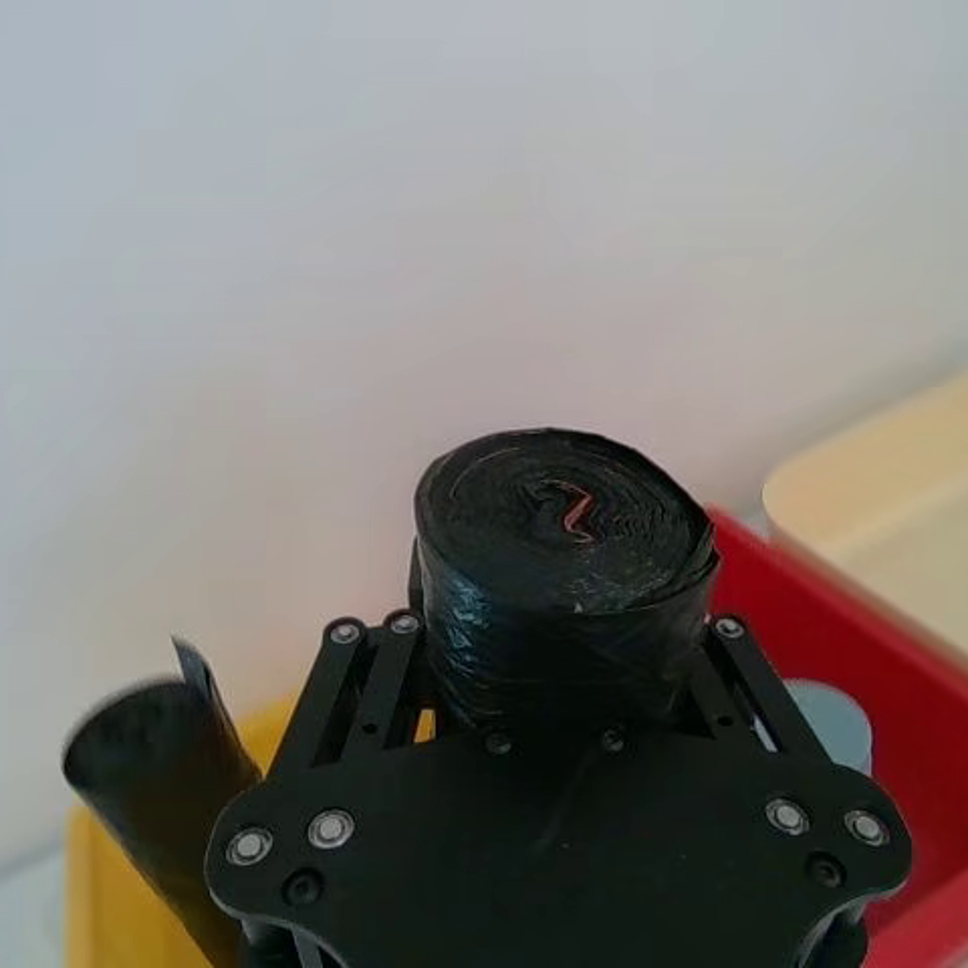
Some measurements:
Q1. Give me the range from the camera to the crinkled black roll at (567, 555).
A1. 5 in

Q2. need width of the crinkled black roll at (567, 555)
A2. 2 in

